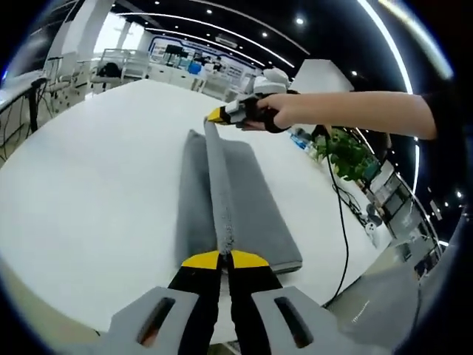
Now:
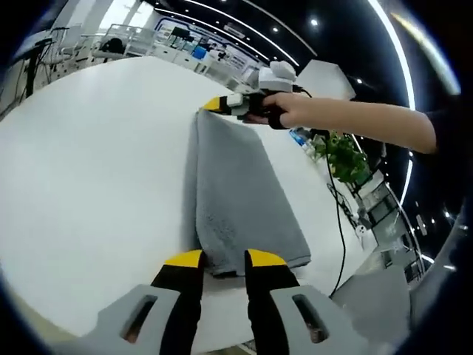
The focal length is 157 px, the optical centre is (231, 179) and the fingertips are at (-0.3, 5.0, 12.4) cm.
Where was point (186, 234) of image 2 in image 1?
[180, 243]
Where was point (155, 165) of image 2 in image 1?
[153, 186]
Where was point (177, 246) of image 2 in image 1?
[172, 254]
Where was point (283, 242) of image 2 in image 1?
[274, 248]
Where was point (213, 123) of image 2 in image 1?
[204, 142]
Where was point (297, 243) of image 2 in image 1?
[287, 249]
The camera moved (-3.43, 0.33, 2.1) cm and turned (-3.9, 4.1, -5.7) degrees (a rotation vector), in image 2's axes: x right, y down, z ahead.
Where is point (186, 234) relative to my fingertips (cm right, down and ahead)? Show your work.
Same point in image 1: (180, 243)
Lens distortion: too large to triangulate
Depth by eye ~ 14.6 cm
Right of the camera ~ -4.5 cm
Down from the camera ~ 5.5 cm
Offset = (right, down, depth) - fingertips = (-4.5, 5.5, 14.6) - (-0.3, 5.0, 12.4) = (-4.2, 0.5, 2.2) cm
Is that point where the fingertips would close? no
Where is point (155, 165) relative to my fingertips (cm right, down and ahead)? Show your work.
Same point in image 1: (153, 186)
Lens distortion: too large to triangulate
Depth by eye ~ 18.1 cm
Right of the camera ~ -9.5 cm
Down from the camera ~ -1.8 cm
Offset = (right, down, depth) - fingertips = (-9.5, -1.8, 18.1) - (-0.3, 5.0, 12.4) = (-9.2, -6.8, 5.7) cm
Is that point where the fingertips would close? no
